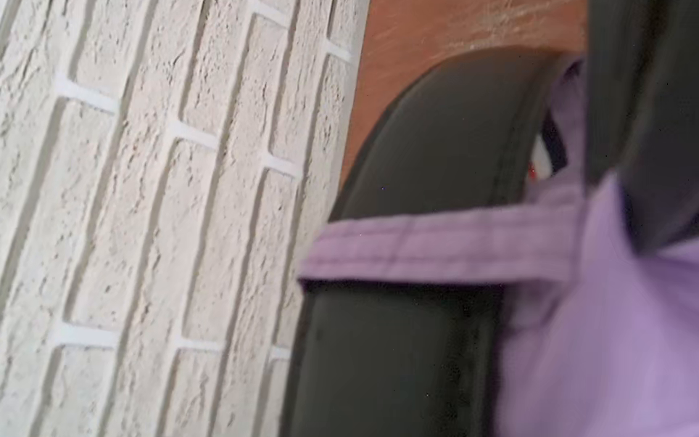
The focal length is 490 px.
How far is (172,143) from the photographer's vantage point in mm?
431

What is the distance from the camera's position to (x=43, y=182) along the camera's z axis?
36.8 cm

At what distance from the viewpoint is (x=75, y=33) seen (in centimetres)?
37.8

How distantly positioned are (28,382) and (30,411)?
0.066 feet

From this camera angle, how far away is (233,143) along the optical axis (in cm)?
46.6

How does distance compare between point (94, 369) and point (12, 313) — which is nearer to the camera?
point (12, 313)

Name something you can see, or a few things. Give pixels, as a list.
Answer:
- strap [381,403]

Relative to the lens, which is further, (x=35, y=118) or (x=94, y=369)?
(x=94, y=369)

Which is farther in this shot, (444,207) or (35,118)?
(35,118)

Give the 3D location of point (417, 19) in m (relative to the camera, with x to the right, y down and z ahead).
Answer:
(0.064, -0.179, 0.456)

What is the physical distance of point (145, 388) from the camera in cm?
42.1

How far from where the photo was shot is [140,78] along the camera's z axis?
411mm

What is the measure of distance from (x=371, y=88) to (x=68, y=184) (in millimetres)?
283

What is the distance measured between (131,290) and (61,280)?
0.053m

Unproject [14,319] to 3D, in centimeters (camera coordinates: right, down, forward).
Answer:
(-24.5, 6.7, 36.0)

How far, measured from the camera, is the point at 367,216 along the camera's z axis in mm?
86

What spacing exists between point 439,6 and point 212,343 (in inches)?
14.06

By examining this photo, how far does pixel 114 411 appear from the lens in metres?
0.406
